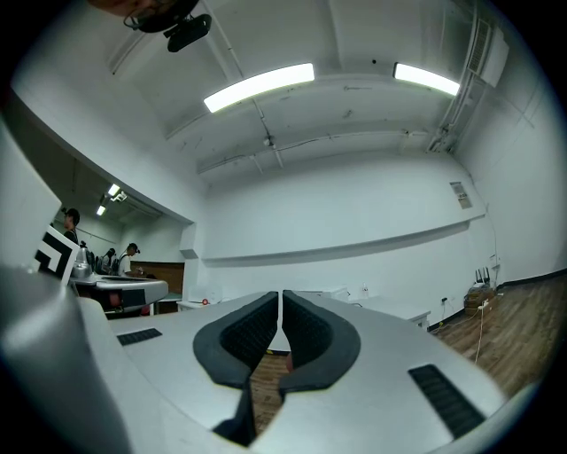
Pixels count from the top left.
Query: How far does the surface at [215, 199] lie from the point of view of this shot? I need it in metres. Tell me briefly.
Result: Around 2.50 metres.
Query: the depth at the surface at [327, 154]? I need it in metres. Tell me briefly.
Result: Approximately 2.14 metres.
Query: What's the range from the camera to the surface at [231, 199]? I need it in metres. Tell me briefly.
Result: 2.37 metres, roughly.
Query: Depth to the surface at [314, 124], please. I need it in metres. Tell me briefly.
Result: About 1.80 metres from the camera.
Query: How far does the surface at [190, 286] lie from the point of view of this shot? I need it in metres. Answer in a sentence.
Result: Its depth is about 1.59 metres.
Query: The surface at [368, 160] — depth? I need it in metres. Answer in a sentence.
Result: Its depth is about 1.93 metres.
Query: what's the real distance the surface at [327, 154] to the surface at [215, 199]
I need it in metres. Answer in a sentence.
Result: It's about 2.28 metres.
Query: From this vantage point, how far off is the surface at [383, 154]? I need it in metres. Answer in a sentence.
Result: It's 1.89 metres away.
